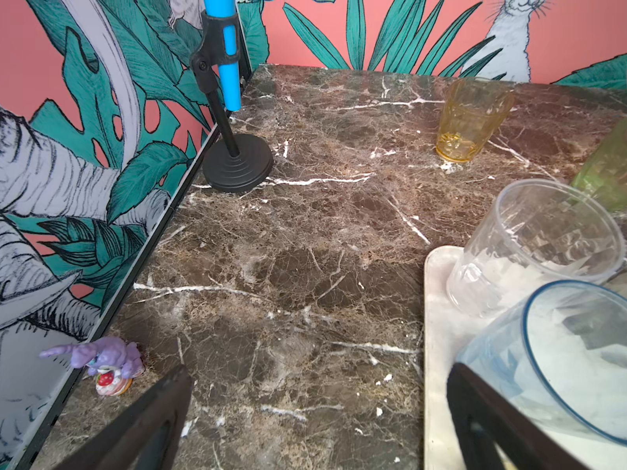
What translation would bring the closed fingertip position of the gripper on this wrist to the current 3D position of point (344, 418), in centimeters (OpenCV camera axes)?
(3.1, 12.0, 16.9)

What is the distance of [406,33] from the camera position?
0.500 metres

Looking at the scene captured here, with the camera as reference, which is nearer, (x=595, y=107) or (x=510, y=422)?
(x=510, y=422)

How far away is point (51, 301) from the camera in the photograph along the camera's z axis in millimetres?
311

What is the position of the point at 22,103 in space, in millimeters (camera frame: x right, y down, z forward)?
(-277, -117, 251)

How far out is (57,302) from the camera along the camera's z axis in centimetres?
31.7

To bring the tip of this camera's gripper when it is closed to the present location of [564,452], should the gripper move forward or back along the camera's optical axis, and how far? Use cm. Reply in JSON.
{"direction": "back", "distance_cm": 3.6}

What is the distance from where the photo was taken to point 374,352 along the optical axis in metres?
0.291

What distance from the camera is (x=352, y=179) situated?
1.356ft

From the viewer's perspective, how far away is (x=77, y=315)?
345mm

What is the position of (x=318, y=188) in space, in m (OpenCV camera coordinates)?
(0.007, -0.067, 0.408)

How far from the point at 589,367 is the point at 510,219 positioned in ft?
0.370

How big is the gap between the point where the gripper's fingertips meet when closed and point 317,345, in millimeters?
213

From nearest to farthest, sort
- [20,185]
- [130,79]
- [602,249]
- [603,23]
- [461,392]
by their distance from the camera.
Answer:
[461,392] → [602,249] → [20,185] → [130,79] → [603,23]

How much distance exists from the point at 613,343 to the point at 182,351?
14.67 inches

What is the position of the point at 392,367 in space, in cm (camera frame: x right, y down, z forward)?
(8.4, 13.1, 28.3)

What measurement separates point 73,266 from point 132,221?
9.5 cm

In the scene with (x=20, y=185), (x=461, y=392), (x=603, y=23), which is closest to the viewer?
(x=461, y=392)

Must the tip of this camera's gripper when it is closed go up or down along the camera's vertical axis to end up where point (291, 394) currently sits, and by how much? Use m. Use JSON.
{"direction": "down", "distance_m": 0.105}

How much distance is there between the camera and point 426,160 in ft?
1.391

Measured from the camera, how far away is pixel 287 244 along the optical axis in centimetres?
36.3

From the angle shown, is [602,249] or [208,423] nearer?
[602,249]

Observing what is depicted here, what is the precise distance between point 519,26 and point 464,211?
361 mm

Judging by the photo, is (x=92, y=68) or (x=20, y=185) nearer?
(x=20, y=185)

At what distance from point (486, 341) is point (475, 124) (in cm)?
28.5

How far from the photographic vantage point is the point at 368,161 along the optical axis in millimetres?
429

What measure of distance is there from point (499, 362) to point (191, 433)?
280mm
